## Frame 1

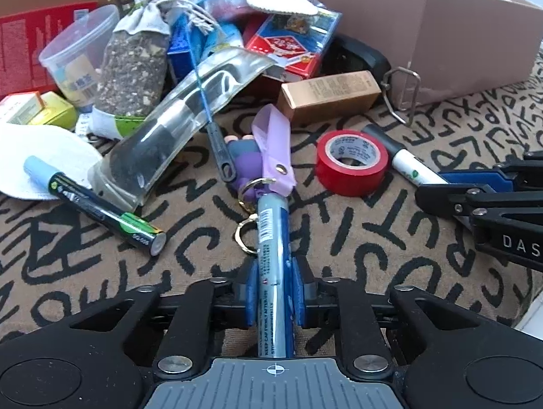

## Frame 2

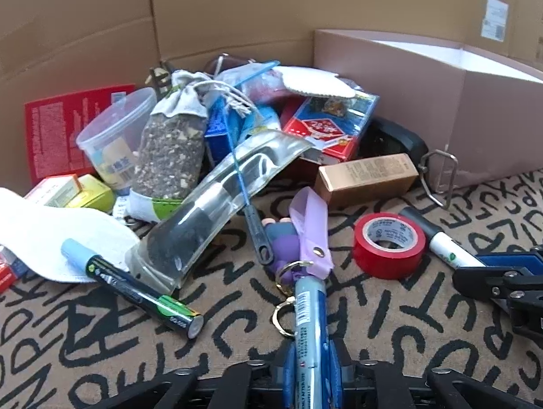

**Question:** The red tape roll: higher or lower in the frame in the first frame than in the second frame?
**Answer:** higher

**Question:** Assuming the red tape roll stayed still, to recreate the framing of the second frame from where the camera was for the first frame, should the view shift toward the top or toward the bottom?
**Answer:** toward the top

